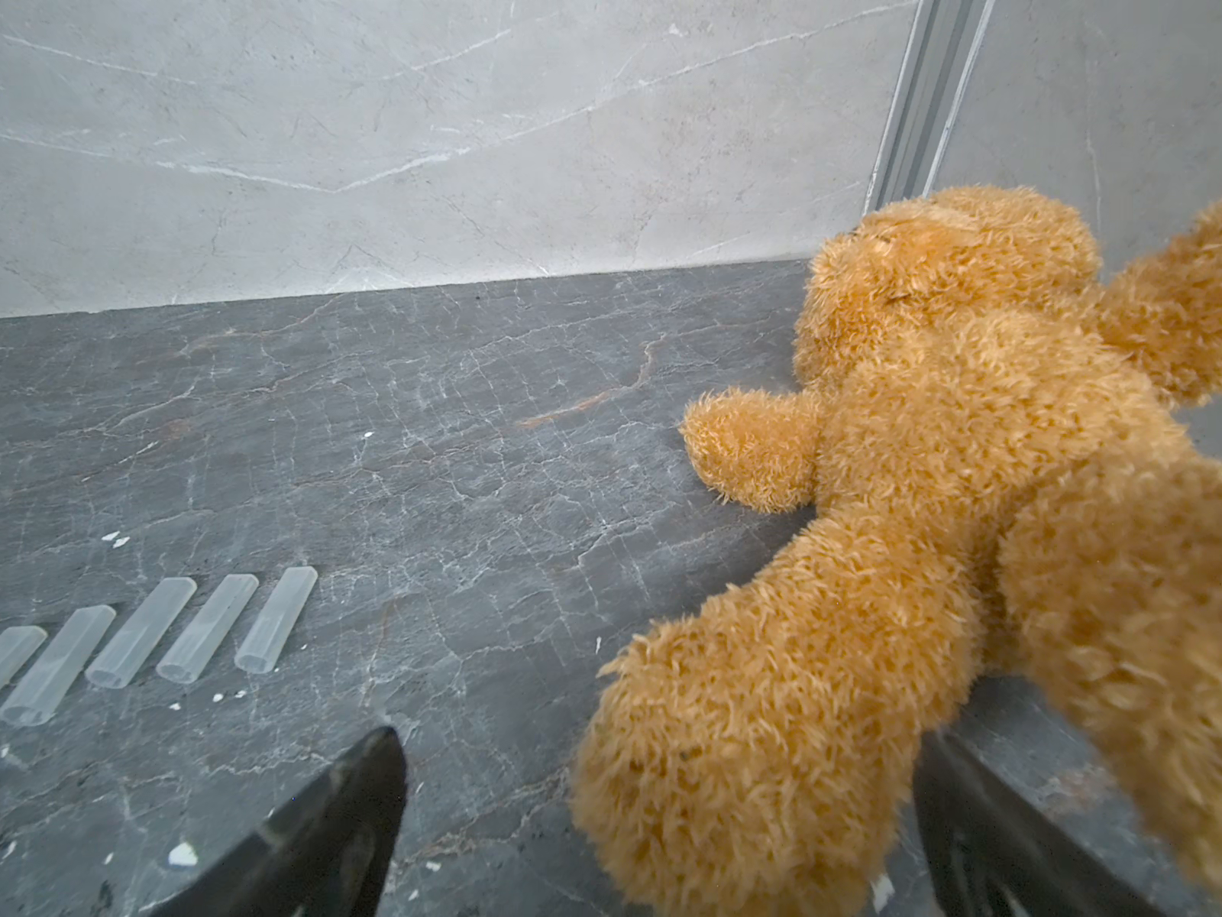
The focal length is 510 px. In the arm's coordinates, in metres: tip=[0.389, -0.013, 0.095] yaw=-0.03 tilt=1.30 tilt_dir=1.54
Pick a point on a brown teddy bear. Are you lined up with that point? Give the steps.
Brown teddy bear: pixel (1205, 600)
Where the gripper would land if lowered straight down: (666, 786)
Gap right in the image ~ 0.084 m
Gap up in the image ~ 0.011 m
Image right, in the arm's axes = (cos(yaw), sin(yaw)) = (cos(-0.03), sin(-0.03)) = (1.000, -0.030)
Image up, in the arm's axes = (-sin(yaw), cos(yaw)) = (0.030, 1.000)
Move = gap right * image right + gap up * image up = 0.084 * (1.000, -0.030) + 0.011 * (0.030, 1.000) = (0.084, 0.008) m
New position = tip + move = (0.389, -0.013) + (0.084, 0.008) = (0.473, -0.005) m
Length of the move = sqrt(0.084**2 + 0.008**2) = 0.084 m
Lined up (within 0.02 m)? 0.084 >= 0.02, so no
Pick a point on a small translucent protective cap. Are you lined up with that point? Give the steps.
Small translucent protective cap: pixel (268, 635)
Where the gripper would land if lowered straight down: (666, 786)
Gap right in the image ~ -0.146 m
Gap up in the image ~ 0.061 m
Image right, in the arm's axes = (cos(yaw), sin(yaw)) = (cos(-0.03), sin(-0.03)) = (1.000, -0.030)
Image up, in the arm's axes = (-sin(yaw), cos(yaw)) = (0.030, 1.000)
Move = gap right * image right + gap up * image up = -0.146 * (1.000, -0.030) + 0.061 * (0.030, 1.000) = (-0.144, 0.065) m
New position = tip + move = (0.389, -0.013) + (-0.144, 0.065) = (0.245, 0.052) m
Length of the move = sqrt((-0.144)**2 + 0.065**2) = 0.158 m
Lined up (within 0.02 m)? 0.158 >= 0.02, so no
